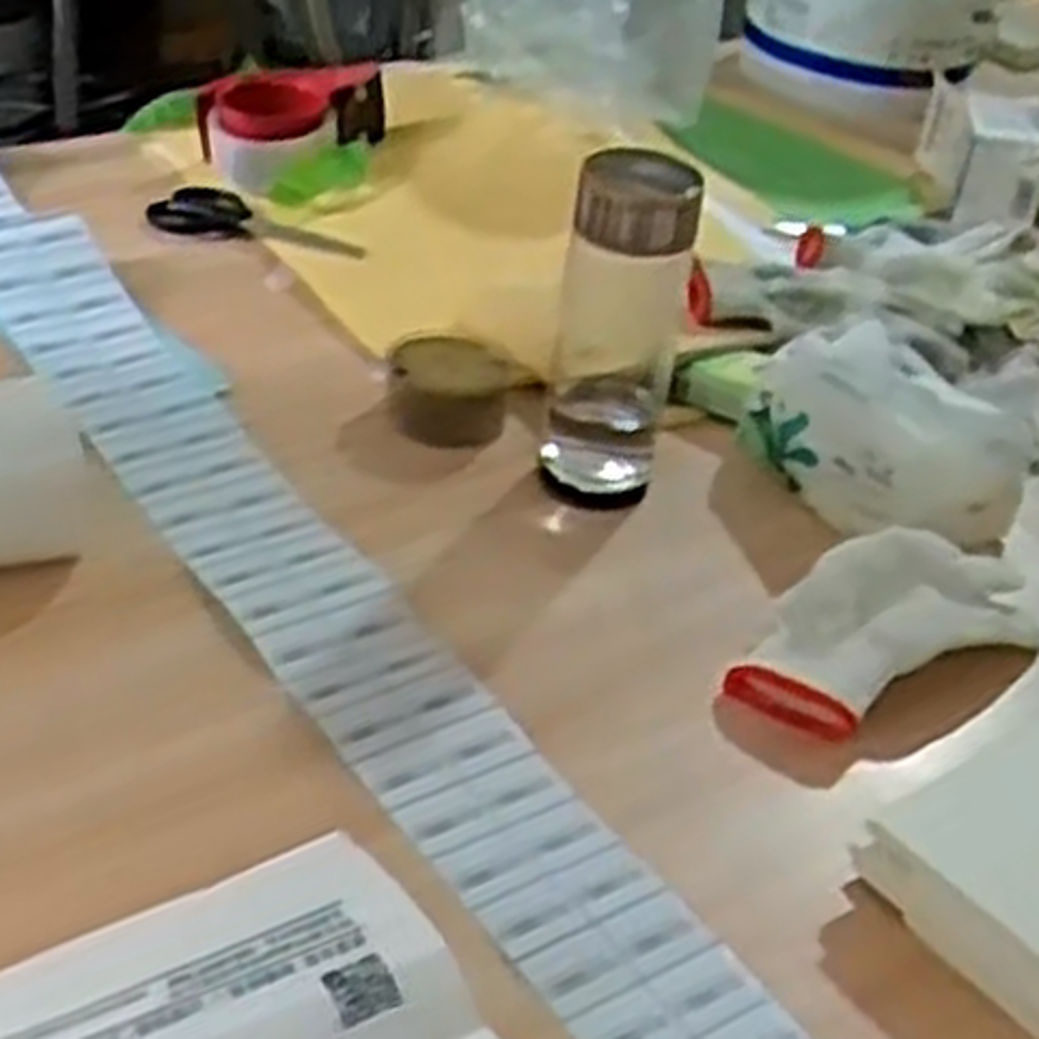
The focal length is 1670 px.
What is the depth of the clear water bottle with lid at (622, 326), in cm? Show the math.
Opposite edges: (648, 147), (588, 505)
Actual size parallel to the image plane ≈ 19.3 cm
Apparent size = √((648 - 588)² + (505 - 147)²) = 363 px
Depth = focal length · actual size / apparent size = 1670 · 19.3 / 363 = 88.8 cm
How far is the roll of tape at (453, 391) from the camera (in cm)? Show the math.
Opposite edges: (386, 379), (538, 379)
Actual size parallel to the image plane ≈ 9.0 cm
Apparent size = 538 - 386 = 152 px
Depth = focal length · actual size / apparent size = 1670 · 9.0 / 152 = 98.9 cm
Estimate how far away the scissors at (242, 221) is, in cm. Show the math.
Opposite edges: (147, 222), (366, 251)
Actual size parallel to the image plane ≈ 14.9 cm
Apparent size = √((366 - 147)² + (251 - 222)²) = 221 px
Depth = focal length · actual size / apparent size = 1670 · 14.9 / 221 = 112.6 cm
